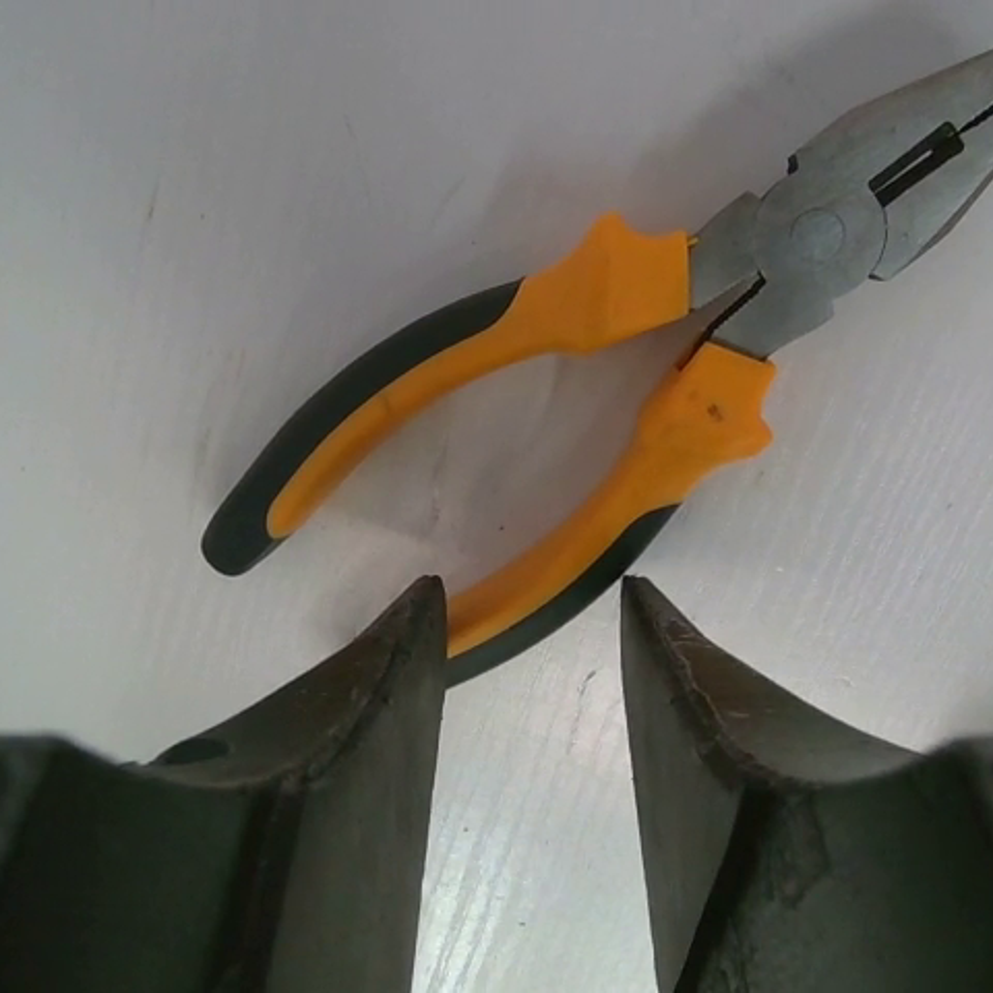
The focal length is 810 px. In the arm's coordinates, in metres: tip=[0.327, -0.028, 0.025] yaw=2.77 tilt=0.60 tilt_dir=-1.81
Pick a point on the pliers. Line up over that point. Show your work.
Pliers: at (871, 195)
Spot straight below the gripper: (531, 598)
Error right in the image ≈ 0.054 m
Error up in the image ≈ 0.070 m
Image right, in the arm's axes = (cos(yaw), sin(yaw)) = (cos(2.77), sin(2.77)) = (-0.932, 0.363)
Image up, in the arm's axes = (-sin(yaw), cos(yaw)) = (-0.363, -0.932)
Move = error right × image right + error up × image up = 0.054 × (-0.932, 0.363) + 0.070 × (-0.363, -0.932) = (-0.076, -0.046) m
New position = tip + move = (0.327, -0.028) + (-0.076, -0.046) = (0.251, -0.074) m
Length of the move = √((-0.076)² + (-0.046)²) = 0.089 m
Lined up already (within 0.02 m)? 0.089 ≥ 0.02, so no
